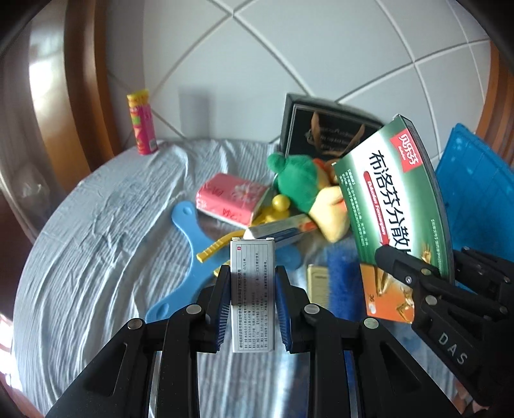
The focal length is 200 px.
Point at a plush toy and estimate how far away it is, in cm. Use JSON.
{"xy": [302, 179], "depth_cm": 32.7}
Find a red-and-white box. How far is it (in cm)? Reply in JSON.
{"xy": [231, 199], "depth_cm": 34.4}
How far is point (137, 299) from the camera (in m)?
0.249
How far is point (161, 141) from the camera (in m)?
0.605
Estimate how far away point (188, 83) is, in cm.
49.7
